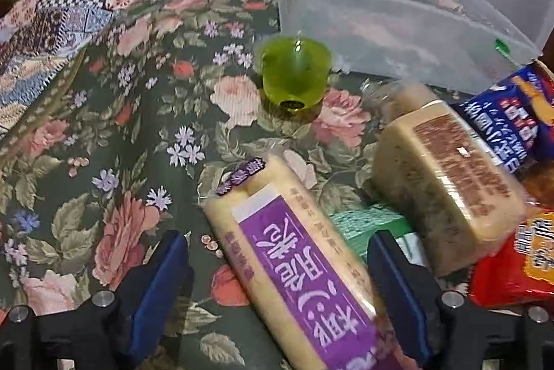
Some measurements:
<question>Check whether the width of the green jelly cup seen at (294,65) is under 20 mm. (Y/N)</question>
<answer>N</answer>
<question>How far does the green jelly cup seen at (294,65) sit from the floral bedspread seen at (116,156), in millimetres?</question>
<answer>140 mm</answer>
